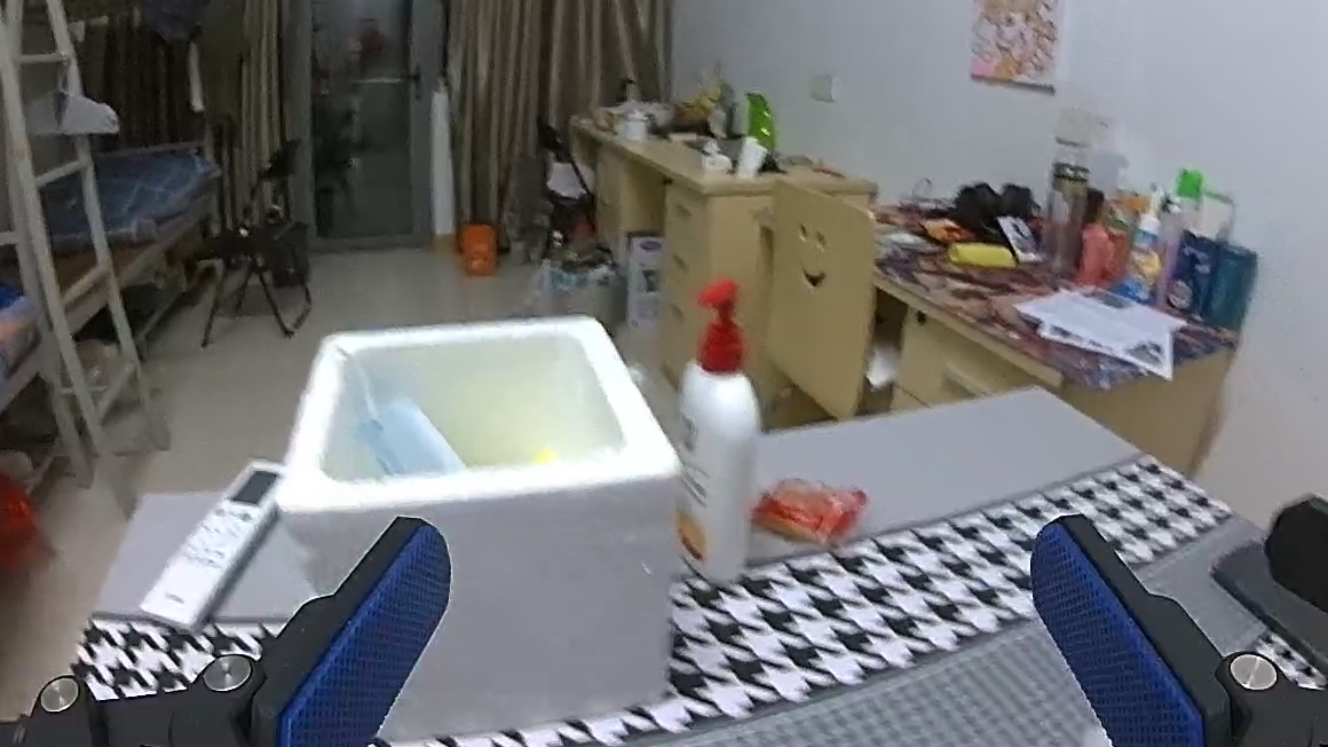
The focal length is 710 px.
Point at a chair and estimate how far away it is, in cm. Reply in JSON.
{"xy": [825, 275], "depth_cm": 133.5}
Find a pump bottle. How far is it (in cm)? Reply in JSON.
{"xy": [719, 435], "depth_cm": 41.5}
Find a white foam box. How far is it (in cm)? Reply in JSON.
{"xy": [493, 493], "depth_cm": 26.5}
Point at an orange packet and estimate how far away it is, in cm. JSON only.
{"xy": [808, 510], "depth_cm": 50.4}
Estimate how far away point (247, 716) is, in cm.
5.8
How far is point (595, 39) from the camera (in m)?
3.626
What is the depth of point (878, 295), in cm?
126.5
